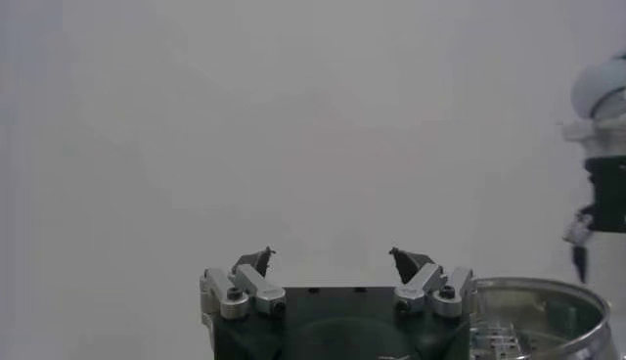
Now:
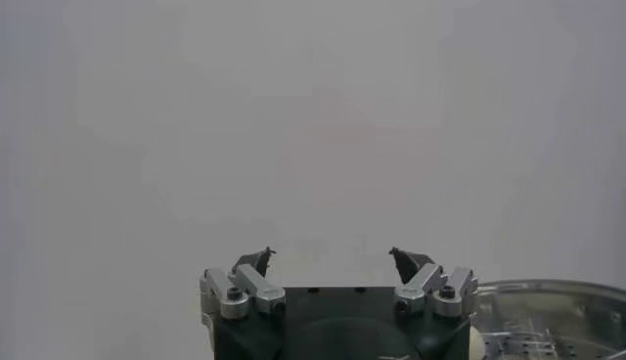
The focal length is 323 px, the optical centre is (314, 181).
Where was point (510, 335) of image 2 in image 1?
[478, 330]
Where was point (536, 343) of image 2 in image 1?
[501, 338]
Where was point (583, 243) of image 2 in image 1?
[550, 242]
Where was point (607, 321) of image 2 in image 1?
[564, 315]
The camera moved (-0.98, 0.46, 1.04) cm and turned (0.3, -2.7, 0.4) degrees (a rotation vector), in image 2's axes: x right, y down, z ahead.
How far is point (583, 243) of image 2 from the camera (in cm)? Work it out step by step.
In image 1: (550, 242)
Lens distortion: small
Corrected for the turn = (550, 242) rotated by (-0.3, 2.7, -0.4) degrees = (575, 244)
Shift in x = 575 - 583 = -8 px, too small to triangulate
Estimated depth ≈ 70.8 cm
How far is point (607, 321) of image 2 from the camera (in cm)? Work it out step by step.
In image 1: (564, 315)
Lens distortion: small
Corrected for the turn = (564, 315) rotated by (-0.3, 2.7, -0.4) degrees = (591, 320)
Shift in x = 591 - 607 = -16 px
Pixels from centre = 591 - 314 = 277 px
Depth = (focal length × move right - pixels from centre × move ahead) / shift = (323 × (-0.98) - 277 × 1.04) / (-16) = (-316.54 - 288.08) / (-16) = -604.62 / (-16) = 37.8 cm
